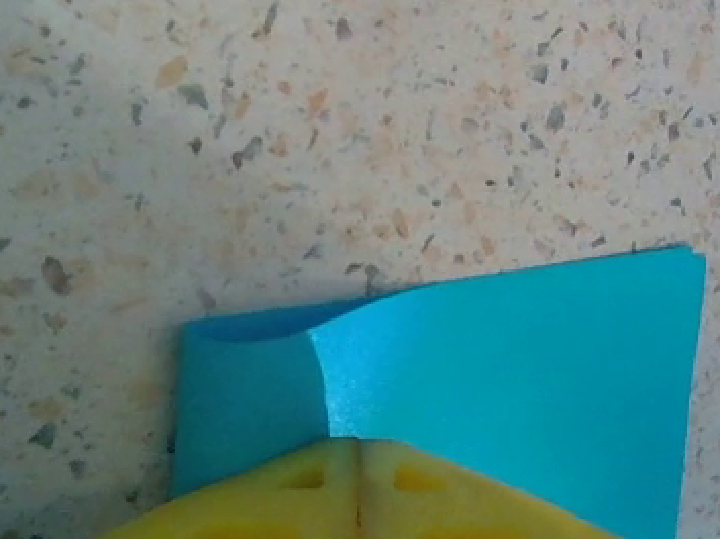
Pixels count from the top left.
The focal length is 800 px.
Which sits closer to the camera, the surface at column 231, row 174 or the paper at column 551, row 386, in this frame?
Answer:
The surface at column 231, row 174.
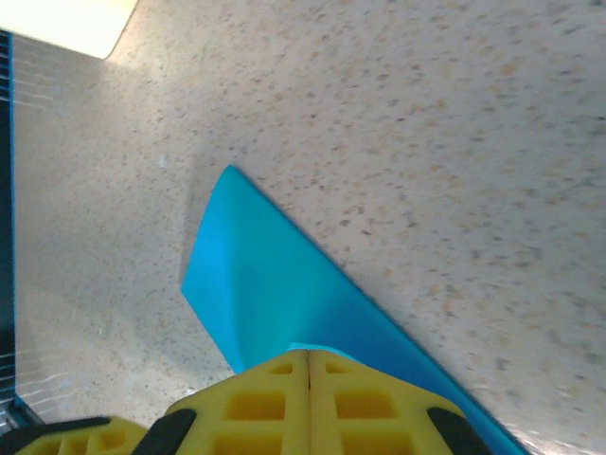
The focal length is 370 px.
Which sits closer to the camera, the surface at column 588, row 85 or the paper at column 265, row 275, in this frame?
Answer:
The surface at column 588, row 85.
